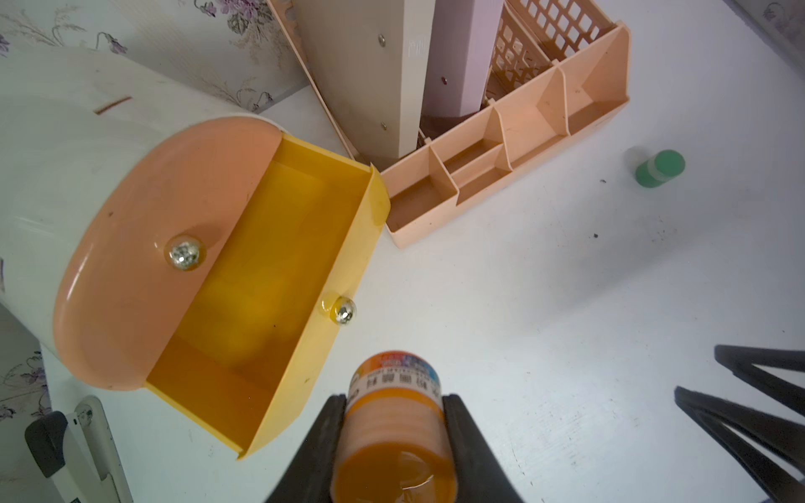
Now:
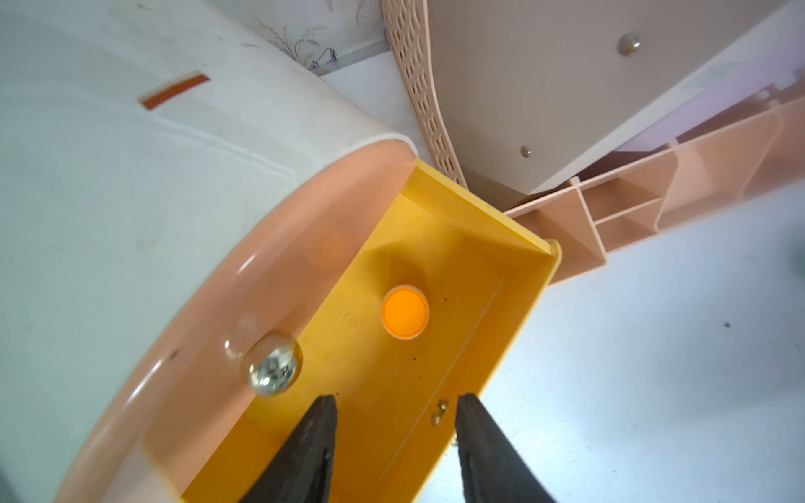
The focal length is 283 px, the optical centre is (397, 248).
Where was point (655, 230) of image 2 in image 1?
[510, 169]
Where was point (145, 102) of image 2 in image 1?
[96, 112]
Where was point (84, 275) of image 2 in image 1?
[67, 189]
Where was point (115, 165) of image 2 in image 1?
[82, 142]
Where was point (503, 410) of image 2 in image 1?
[431, 341]
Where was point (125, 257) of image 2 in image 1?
[87, 178]
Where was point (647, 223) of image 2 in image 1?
[505, 166]
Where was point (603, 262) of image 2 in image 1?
[455, 192]
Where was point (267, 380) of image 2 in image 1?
[182, 259]
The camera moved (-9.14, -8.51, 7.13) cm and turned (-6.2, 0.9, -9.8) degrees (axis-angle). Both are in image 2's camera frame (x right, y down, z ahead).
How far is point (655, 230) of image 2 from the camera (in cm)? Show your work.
In image 1: (510, 169)
Lens distortion: small
With the camera's turn undone = (510, 169) rotated by (6.2, -0.9, 9.8) degrees = (523, 157)
Disparity in x = 523 - 655 = -132 px
Pixels from centre = 523 - 397 = 126 px
Depth = (focal length * move right - pixels from centre * move ahead) / disparity = (283 * (-9.14) - 126 * 7.13) / (-132) = (-2586.62 - 898.38) / (-132) = -3485 / (-132) = 26.4 cm
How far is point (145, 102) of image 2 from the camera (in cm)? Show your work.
In image 1: (96, 112)
Lens distortion: small, but non-square pixels can throw off triangulation
Depth ~ 9.5 cm
